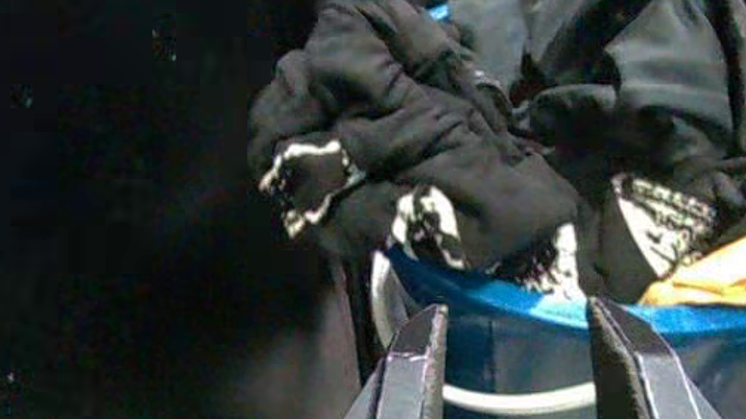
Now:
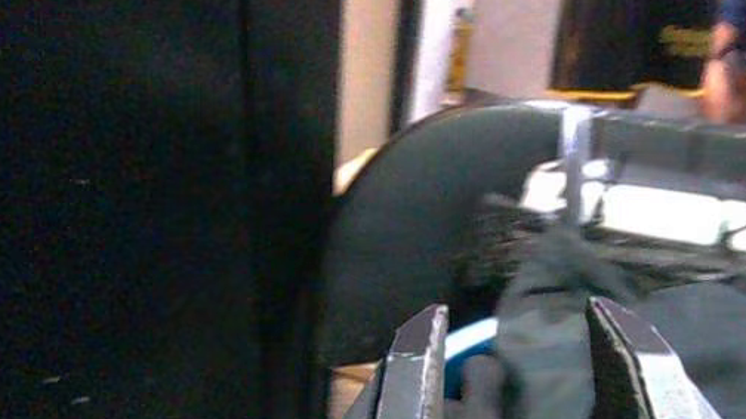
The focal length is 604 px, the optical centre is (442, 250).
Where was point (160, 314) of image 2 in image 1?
[210, 21]
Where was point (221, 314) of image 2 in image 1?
[251, 36]
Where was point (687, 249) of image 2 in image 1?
out of view
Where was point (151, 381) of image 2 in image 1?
[216, 74]
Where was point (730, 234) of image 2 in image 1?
out of view
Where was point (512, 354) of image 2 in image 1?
[464, 20]
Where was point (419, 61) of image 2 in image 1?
out of view
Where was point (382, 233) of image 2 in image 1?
out of view
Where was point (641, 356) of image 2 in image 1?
on the gripper
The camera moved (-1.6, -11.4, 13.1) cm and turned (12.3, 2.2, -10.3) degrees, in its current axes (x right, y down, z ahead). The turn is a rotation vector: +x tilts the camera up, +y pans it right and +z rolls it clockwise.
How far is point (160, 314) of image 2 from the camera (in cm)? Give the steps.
Same point in image 1: (210, 21)
Lens distortion: small
Corrected for the turn = (210, 21) rotated by (-12.3, -2.2, 10.3) degrees = (230, 120)
Disparity in y = 120 - 314 = -194 px
Pixels from centre = 120 - 250 = -130 px
Depth = (focal length * move down - pixels from centre * move ahead) / disparity = (604 * (-11.4) - (-130) * 13.1) / (-194) = (-6885.6 - (-1703)) / (-194) = -5182.6 / (-194) = 26.7 cm
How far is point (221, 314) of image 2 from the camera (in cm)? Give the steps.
Same point in image 1: (251, 36)
Lens distortion: small
Corrected for the turn = (251, 36) rotated by (-12.3, -2.2, 10.3) degrees = (265, 141)
Disparity in y = 141 - 314 = -173 px
Pixels from centre = 141 - 250 = -109 px
Depth = (focal length * move down - pixels from centre * move ahead) / disparity = (604 * (-11.4) - (-109) * 13.1) / (-173) = (-6885.6 - (-1427.9)) / (-173) = -5457.7 / (-173) = 31.5 cm
